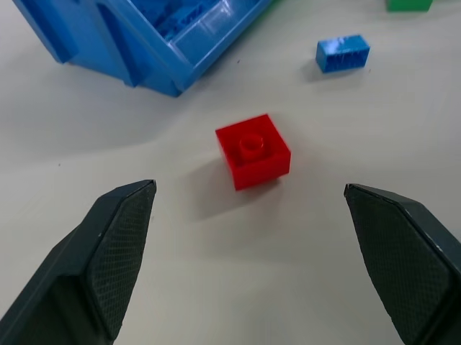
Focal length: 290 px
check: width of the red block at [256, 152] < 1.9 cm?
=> No.
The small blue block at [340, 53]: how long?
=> Around 3.8 cm.
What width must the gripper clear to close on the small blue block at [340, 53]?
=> Around 2.3 cm.
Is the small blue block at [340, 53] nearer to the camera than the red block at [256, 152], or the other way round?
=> The red block.
